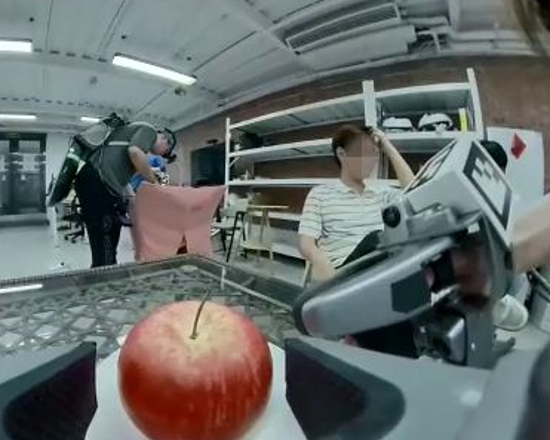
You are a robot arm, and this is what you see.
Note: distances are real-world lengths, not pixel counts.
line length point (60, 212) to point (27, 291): 5.06 m
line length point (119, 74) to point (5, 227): 4.60 m
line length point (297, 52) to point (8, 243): 5.37 m
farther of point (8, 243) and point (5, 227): point (5, 227)
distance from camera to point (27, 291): 0.18 m
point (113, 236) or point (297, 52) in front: point (113, 236)
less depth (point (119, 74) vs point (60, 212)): point (119, 74)
